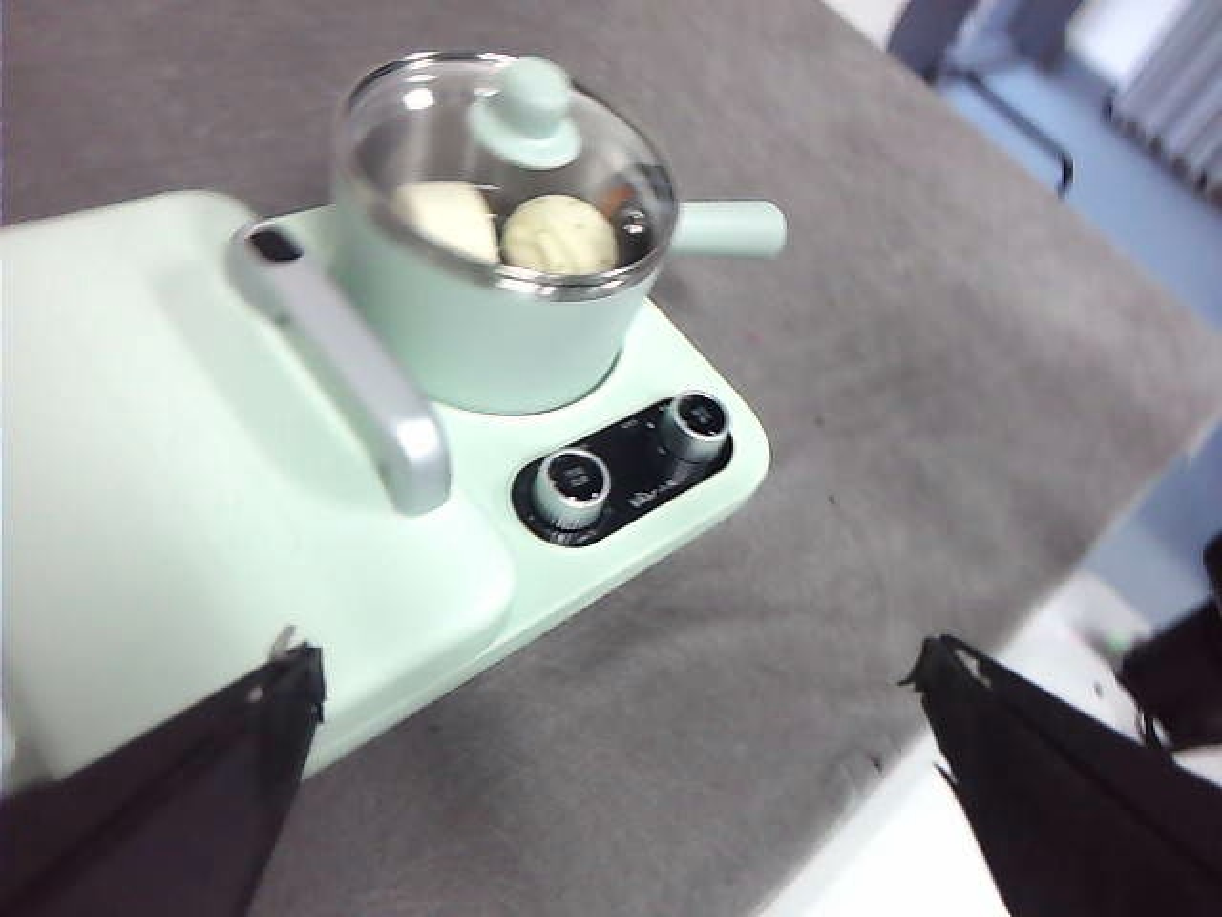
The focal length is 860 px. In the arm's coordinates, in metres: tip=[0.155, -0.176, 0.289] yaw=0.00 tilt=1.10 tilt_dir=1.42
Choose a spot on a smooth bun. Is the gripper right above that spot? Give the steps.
Smooth bun: pixel (443, 214)
Going straight down, the gripper lands: below the picture
Offset right in the picture ≈ -0.049 m
Offset up in the picture ≈ 0.276 m
Picture right, in the arm's axes = (cos(yaw), sin(yaw)) = (cos(0.00), sin(0.00)) = (1.000, 0.000)
Picture up, in the arm's axes = (-sin(yaw), cos(yaw)) = (0.000, 1.000)
Move = offset right · picture right + offset up · picture up = -0.049 · (1.000, 0.000) + 0.276 · (0.000, 1.000) = (-0.049, 0.276) m
Target = tip + move = (0.155, -0.176) + (-0.049, 0.276) = (0.106, 0.100) m
Distance to move = √((-0.049)² + 0.276²) = 0.280 m
Lined up (within 0.02 m)? 0.280 ≥ 0.02, so no
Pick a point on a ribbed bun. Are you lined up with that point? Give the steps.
Ribbed bun: pixel (558, 234)
Going straight down, the gripper lands: below the picture
Offset right in the picture ≈ 0.001 m
Offset up in the picture ≈ 0.272 m
Picture right, in the arm's axes = (cos(yaw), sin(yaw)) = (cos(0.00), sin(0.00)) = (1.000, 0.000)
Picture up, in the arm's axes = (-sin(yaw), cos(yaw)) = (0.000, 1.000)
Move = offset right · picture right + offset up · picture up = 0.001 · (1.000, 0.000) + 0.272 · (0.000, 1.000) = (0.001, 0.272) m
Target = tip + move = (0.155, -0.176) + (0.001, 0.272) = (0.156, 0.096) m
Distance to move = √(0.001² + 0.272²) = 0.272 m
Lined up (within 0.02 m)? 0.272 ≥ 0.02, so no
